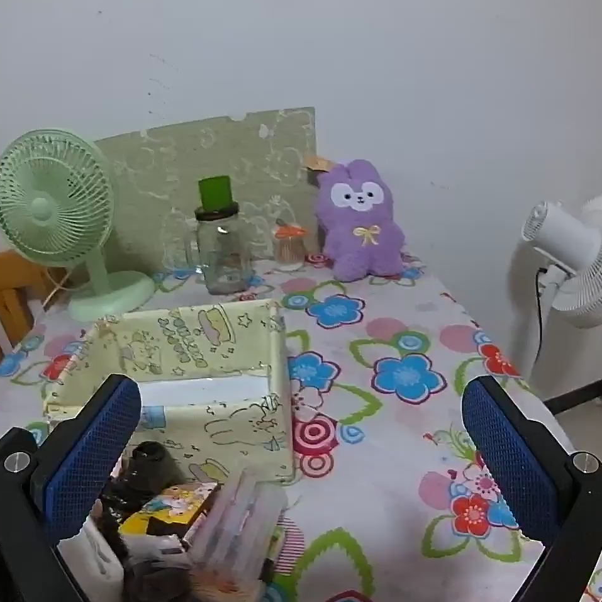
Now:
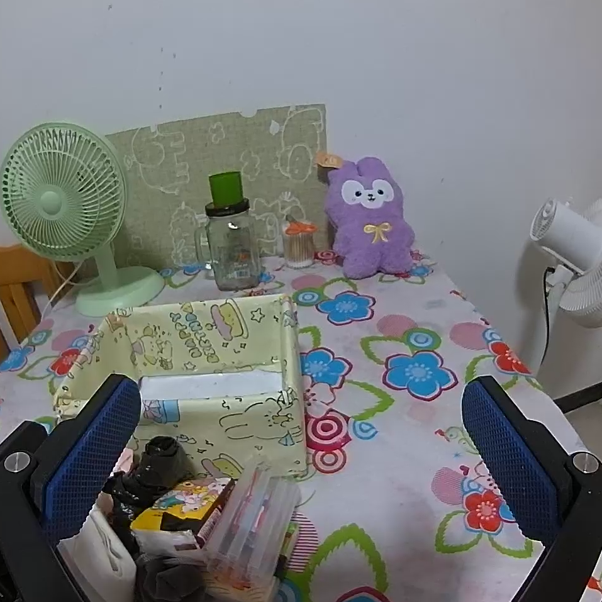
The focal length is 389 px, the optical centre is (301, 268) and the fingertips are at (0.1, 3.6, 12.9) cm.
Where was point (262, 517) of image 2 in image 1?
[247, 521]
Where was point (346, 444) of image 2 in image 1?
[333, 448]
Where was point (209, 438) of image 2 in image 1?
[196, 444]
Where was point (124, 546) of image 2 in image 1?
[112, 549]
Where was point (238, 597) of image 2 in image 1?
[224, 600]
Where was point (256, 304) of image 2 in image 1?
[244, 309]
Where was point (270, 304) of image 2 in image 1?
[257, 309]
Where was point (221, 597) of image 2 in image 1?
[207, 600]
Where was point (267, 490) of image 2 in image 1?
[252, 494]
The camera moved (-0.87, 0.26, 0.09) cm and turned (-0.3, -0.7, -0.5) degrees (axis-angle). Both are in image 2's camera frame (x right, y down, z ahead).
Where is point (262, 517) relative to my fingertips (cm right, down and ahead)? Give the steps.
Match in image 1: (247, 521)
Lens distortion: too large to triangulate
Depth by eye ≈ 22.1 cm
Right of the camera ≈ -2.6 cm
Down from the camera ≈ 16.7 cm
Offset = (right, down, depth) - fingertips = (-2.6, 16.7, 22.1) - (0.1, 3.6, 12.9) = (-2.7, 13.1, 9.2) cm
Between the fingers? no
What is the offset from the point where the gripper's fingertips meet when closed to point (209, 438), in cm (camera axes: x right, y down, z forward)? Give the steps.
Match in image 1: (196, 444)
Lens distortion: too large to triangulate
Depth by eye ≈ 27.0 cm
Right of the camera ≈ -6.9 cm
Down from the camera ≈ 13.0 cm
Offset = (right, down, depth) - fingertips = (-6.9, 13.0, 27.0) - (0.1, 3.6, 12.9) = (-7.0, 9.4, 14.1) cm
Between the fingers? no
